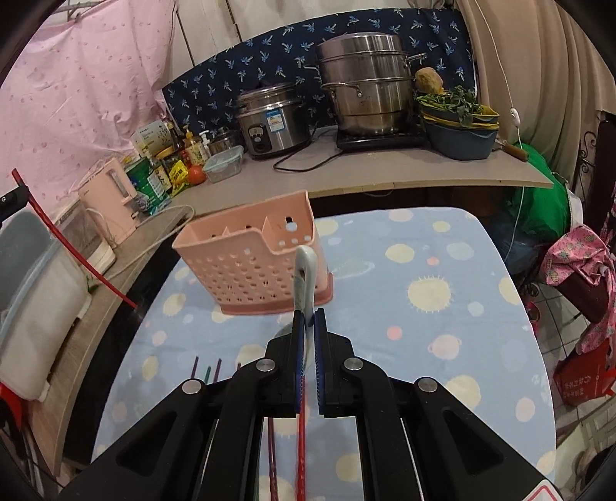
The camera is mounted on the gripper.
Prompt: Camera-to-pink kettle located at (x=111, y=192) range?
Response: 0.524m.

Prompt: What's the camera depth reading for the blue spotted tablecloth located at (x=442, y=308)?
Response: 0.271m.

Prompt: Distance from camera to the spot at (x=260, y=61) minus distance to the counter located at (x=385, y=173): what is it?
Response: 0.216m.

Prompt: is the steel steamer pot located at (x=365, y=84) closer than 0.21m to the camera
Yes or no?
Response: No.

Prompt: How far from the pink kettle located at (x=111, y=192) is the steel steamer pot located at (x=365, y=84)?
Response: 0.799m.

Prompt: distance between the spot at (x=194, y=163) and the counter located at (x=385, y=173)?
Response: 0.816m.

Prompt: Camera-to-rice cooker located at (x=269, y=119) range?
Response: 0.682m.

Prompt: Nearer to camera: the spot at (x=220, y=183), or the pink perforated utensil basket located at (x=246, y=266)?
Response: The pink perforated utensil basket located at (x=246, y=266).

